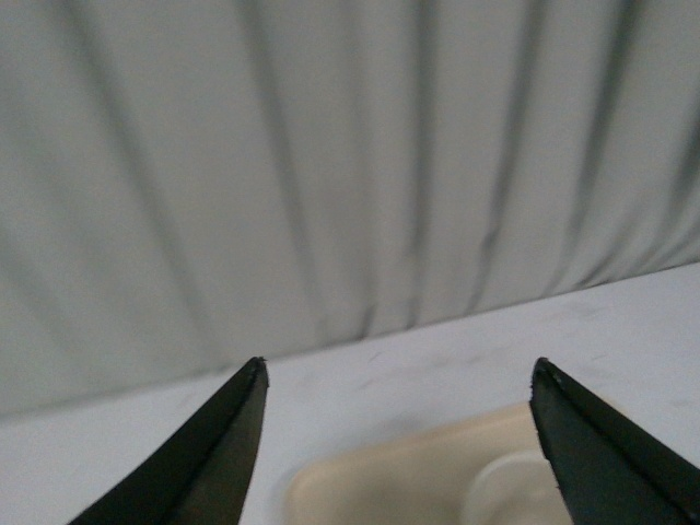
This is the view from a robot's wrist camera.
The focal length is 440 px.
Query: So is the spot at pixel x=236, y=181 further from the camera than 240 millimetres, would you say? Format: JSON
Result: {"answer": true}
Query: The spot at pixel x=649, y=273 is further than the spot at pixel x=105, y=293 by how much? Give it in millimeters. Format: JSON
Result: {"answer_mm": 215}
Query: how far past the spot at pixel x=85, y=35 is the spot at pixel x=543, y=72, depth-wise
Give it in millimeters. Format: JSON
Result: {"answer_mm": 63}
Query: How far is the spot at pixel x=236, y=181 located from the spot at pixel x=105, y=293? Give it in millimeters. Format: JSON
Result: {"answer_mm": 152}
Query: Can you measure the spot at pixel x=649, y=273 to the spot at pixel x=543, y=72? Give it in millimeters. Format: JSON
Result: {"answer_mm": 394}
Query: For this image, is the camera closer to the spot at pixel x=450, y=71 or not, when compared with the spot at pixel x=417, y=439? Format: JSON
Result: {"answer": true}
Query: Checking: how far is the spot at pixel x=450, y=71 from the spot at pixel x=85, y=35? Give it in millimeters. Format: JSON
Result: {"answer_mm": 236}
